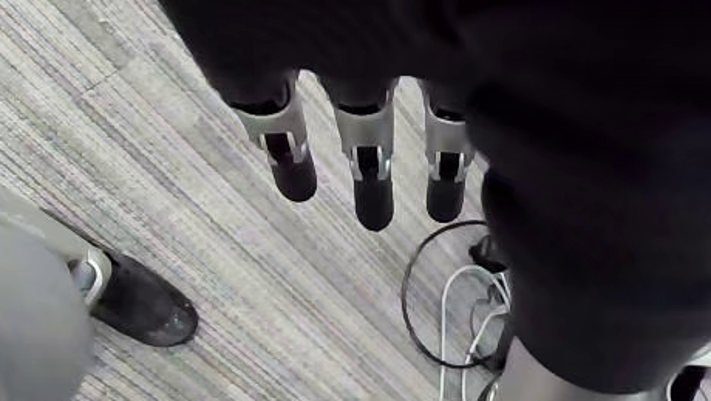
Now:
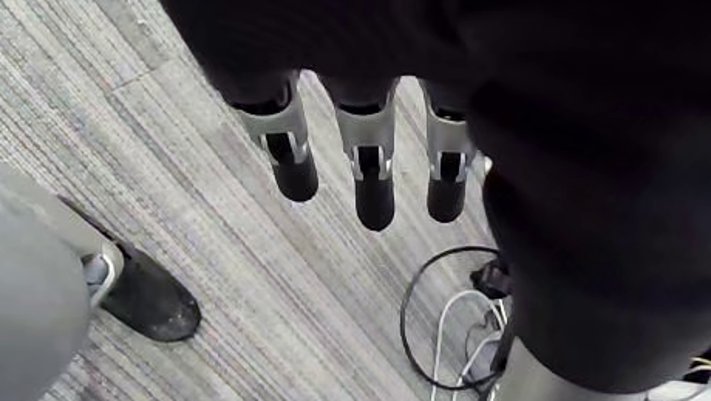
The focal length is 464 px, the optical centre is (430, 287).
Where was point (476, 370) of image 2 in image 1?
[484, 346]
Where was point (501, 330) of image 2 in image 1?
[505, 306]
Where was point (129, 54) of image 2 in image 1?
[93, 55]
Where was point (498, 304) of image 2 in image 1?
[500, 277]
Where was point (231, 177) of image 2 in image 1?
[213, 173]
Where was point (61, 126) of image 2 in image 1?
[33, 136]
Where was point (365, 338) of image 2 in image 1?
[368, 324]
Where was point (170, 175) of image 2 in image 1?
[151, 177]
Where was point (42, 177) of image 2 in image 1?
[20, 190]
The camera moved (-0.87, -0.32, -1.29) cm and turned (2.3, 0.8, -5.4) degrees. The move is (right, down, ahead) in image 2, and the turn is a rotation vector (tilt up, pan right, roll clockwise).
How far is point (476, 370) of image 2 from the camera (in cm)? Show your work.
Same point in image 1: (484, 346)
Lens distortion: small
With the camera's turn undone = (484, 346) rotated by (-2.3, -0.8, 5.4) degrees = (471, 369)
Parallax in x = 471 - 476 = -5 px, too small to triangulate
Estimated depth ≈ 72.2 cm
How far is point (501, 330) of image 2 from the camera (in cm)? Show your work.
Same point in image 1: (505, 306)
Lens distortion: small
With the camera's turn undone = (505, 306) rotated by (-2.3, -0.8, 5.4) degrees = (496, 331)
Parallax in x = 496 - 501 = -5 px, too small to triangulate
Estimated depth ≈ 73.1 cm
